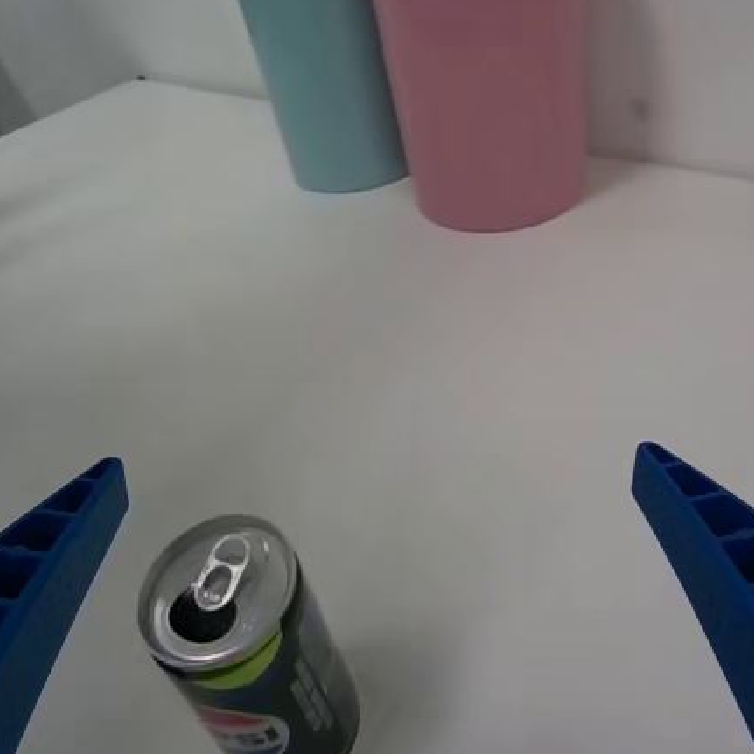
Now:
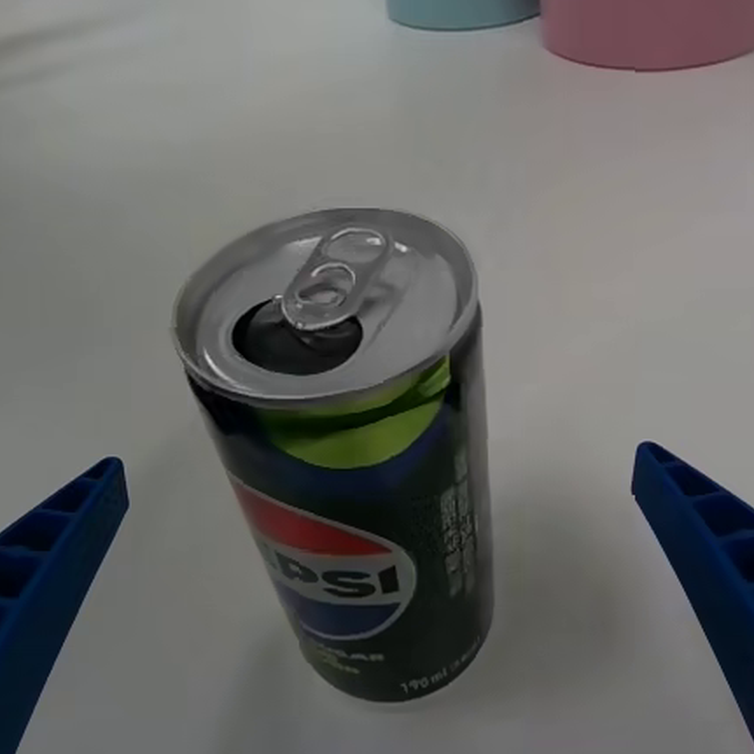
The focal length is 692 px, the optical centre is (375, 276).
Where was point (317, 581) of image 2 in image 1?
[234, 740]
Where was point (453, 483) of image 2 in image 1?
[297, 677]
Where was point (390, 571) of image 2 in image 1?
[271, 729]
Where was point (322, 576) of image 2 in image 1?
[236, 738]
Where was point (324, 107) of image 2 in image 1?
[240, 287]
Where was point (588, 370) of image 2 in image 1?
[430, 529]
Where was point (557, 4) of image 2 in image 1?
[419, 180]
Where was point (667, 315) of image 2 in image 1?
[486, 477]
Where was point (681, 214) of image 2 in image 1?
[505, 380]
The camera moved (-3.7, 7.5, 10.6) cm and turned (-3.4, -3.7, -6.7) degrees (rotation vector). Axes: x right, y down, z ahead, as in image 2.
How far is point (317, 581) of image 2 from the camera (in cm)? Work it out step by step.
In image 1: (234, 740)
Lens distortion: too large to triangulate
Estimated depth ≈ 12.4 cm
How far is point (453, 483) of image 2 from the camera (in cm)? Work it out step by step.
In image 1: (297, 677)
Lens distortion: small
With the camera's turn undone = (297, 677) rotated by (3.4, 3.7, 6.7) degrees = (302, 613)
Parallax in x = 302 - 453 = -151 px
Pixels from centre = 302 - 375 = -73 px
Depth = (focal length × move right - pixels from centre × move ahead) / parallax = (692 × (-3.7) - (-73) × 10.6) / (-151) = (-2560.4 - (-773.8)) / (-151) = -1786.6 / (-151) = 11.8 cm
